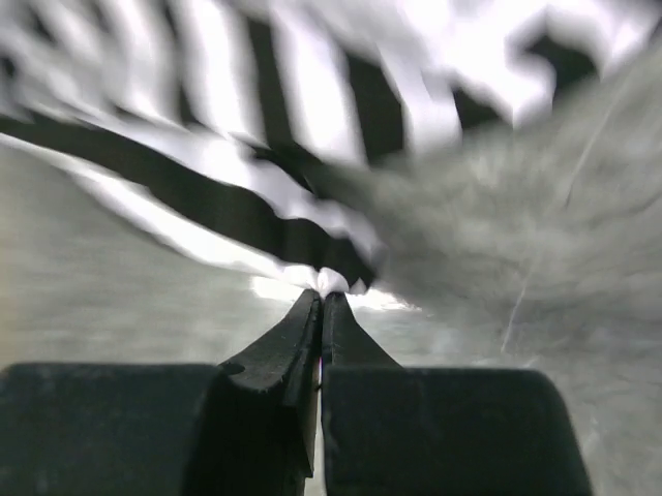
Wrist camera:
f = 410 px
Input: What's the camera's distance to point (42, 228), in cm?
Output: 30.2 centimeters
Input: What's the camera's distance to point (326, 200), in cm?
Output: 20.7 centimeters
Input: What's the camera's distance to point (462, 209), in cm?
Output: 18.4 centimeters
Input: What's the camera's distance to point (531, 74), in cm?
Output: 16.3 centimeters
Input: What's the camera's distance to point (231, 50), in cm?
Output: 20.4 centimeters
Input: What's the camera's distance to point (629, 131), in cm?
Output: 15.6 centimeters
